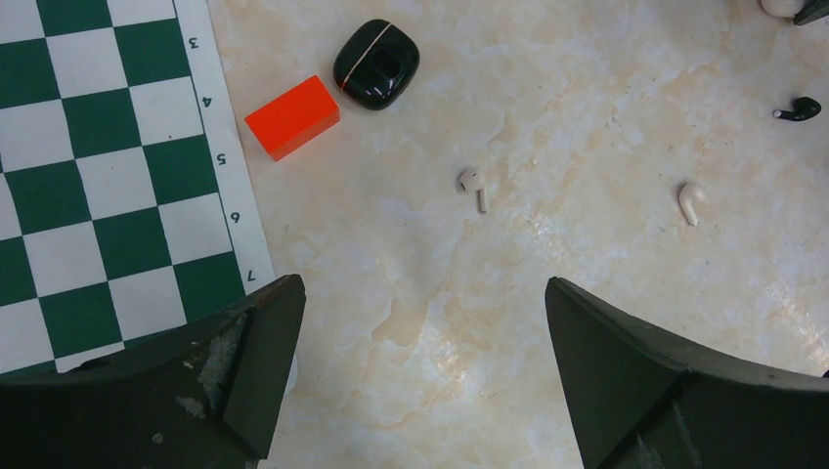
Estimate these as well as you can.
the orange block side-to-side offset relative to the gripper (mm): left 75
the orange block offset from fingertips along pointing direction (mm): 130
